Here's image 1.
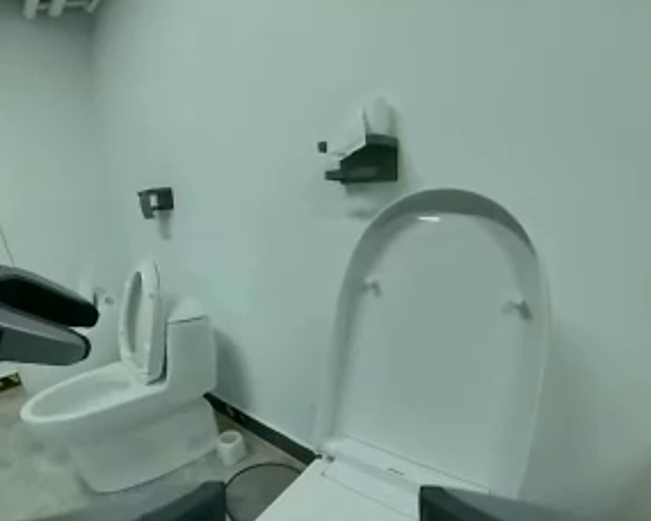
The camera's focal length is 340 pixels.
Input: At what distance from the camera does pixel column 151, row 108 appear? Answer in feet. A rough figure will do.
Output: 5
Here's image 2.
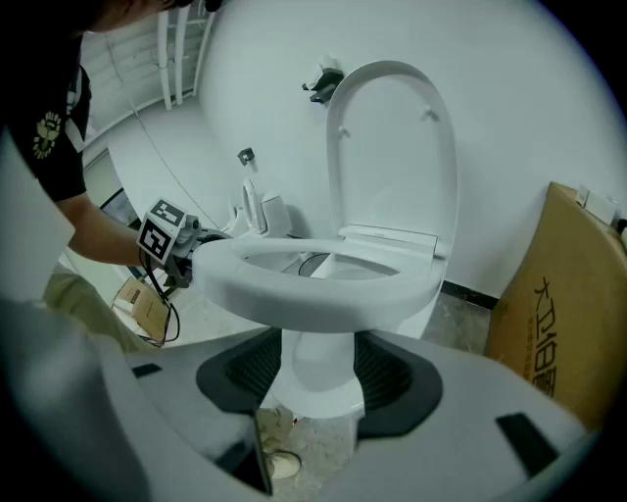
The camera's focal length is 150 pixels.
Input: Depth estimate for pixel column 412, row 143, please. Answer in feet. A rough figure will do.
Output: 1
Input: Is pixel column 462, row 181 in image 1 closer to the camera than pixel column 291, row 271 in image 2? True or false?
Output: True
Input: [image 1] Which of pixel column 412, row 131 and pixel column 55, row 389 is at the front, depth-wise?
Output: pixel column 412, row 131
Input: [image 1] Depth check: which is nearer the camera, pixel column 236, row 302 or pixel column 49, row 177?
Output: pixel column 236, row 302
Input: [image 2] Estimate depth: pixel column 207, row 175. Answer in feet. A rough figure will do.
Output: 6
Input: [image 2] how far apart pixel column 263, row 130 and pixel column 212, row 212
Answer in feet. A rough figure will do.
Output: 6
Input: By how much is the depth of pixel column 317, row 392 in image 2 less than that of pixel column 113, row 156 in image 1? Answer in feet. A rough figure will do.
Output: 6
